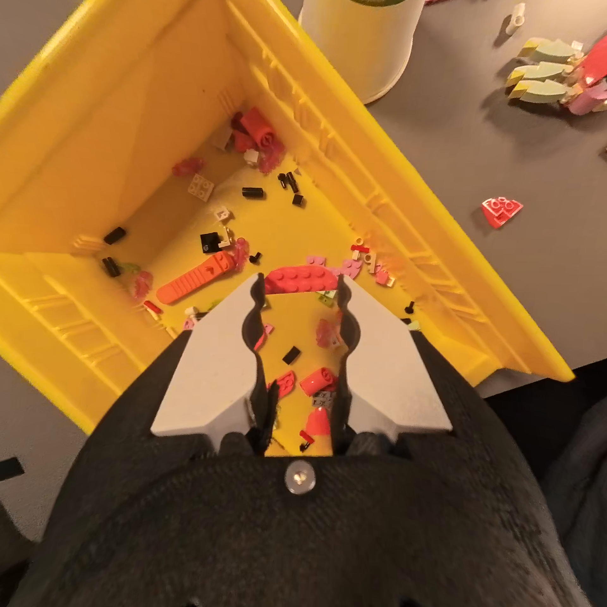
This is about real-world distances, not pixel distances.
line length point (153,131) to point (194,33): 6 centimetres
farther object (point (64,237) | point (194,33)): point (64,237)
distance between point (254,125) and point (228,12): 6 centimetres
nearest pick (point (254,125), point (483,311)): point (483,311)
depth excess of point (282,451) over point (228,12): 11 centimetres
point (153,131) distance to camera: 17 centimetres
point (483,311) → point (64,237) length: 29 centimetres
